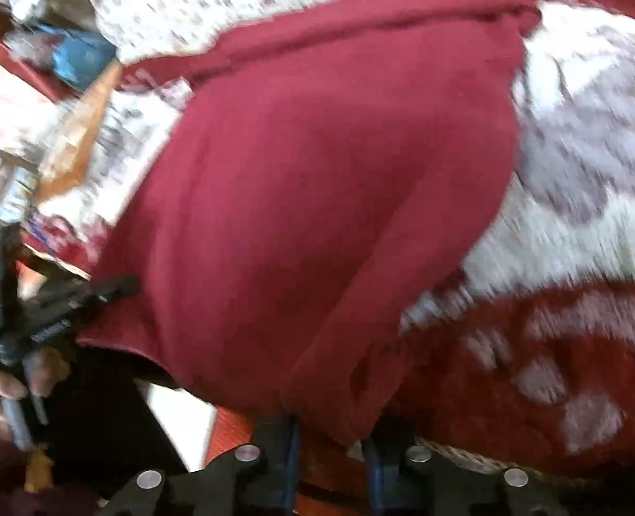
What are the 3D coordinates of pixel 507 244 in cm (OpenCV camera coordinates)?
(7.4, -0.8, 11.2)

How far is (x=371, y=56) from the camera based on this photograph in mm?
179

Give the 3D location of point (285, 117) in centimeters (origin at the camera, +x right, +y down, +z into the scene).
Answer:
(-2.0, -8.7, 18.4)

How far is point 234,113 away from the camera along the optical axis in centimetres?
22.4

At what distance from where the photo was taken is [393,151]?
14.0 cm

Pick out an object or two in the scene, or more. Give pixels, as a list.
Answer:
- blue bag [74, 54]

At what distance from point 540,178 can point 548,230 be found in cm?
2.5

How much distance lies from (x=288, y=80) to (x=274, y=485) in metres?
0.229

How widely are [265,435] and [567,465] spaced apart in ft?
0.371

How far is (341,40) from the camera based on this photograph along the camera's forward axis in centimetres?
20.7

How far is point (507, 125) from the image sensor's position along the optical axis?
4.61 inches

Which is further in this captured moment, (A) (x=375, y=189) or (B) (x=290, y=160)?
(B) (x=290, y=160)

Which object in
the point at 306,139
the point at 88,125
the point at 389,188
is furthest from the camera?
the point at 88,125

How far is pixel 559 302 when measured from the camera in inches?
3.73

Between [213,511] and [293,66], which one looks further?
[293,66]

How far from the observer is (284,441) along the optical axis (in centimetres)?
8.1

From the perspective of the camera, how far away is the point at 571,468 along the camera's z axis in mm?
73

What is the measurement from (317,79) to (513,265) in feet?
0.526
